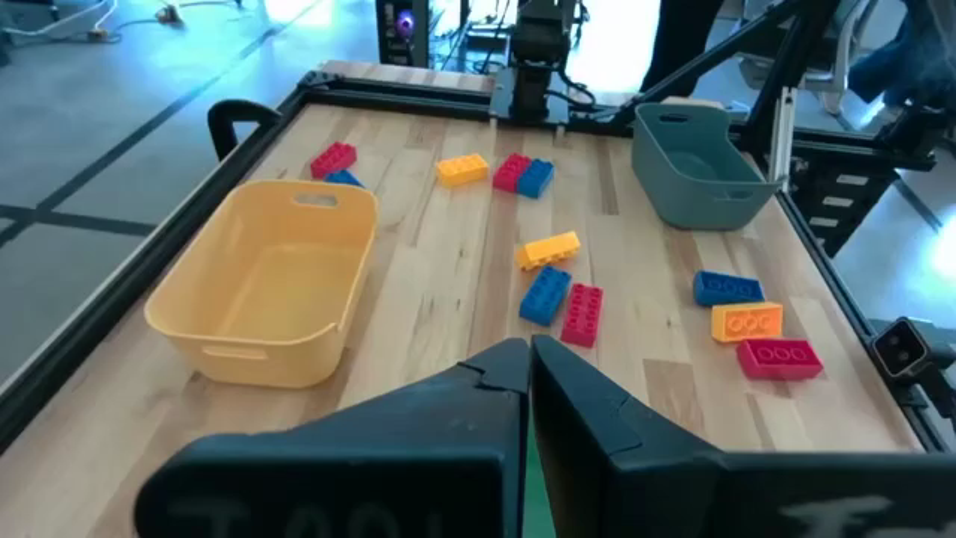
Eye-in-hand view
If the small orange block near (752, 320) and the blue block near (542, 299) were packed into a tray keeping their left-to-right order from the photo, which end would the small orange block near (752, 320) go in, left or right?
right
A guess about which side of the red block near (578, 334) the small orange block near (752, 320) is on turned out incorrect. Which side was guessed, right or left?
left
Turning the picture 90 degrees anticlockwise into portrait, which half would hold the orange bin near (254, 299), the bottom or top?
bottom
